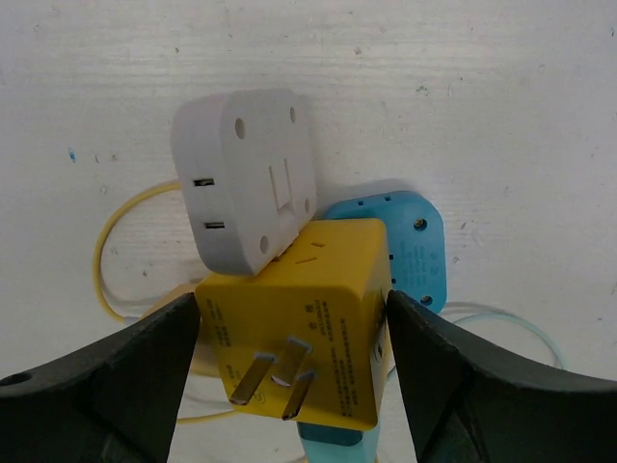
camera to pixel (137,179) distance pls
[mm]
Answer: 172 millimeters
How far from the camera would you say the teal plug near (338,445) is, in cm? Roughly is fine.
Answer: 14 centimeters
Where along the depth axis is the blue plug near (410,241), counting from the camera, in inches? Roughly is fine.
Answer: 7 inches
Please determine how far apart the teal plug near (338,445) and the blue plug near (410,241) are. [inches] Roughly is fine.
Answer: 3 inches
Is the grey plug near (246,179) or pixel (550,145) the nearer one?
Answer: The grey plug near (246,179)
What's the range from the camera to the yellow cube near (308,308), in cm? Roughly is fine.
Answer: 12 centimeters
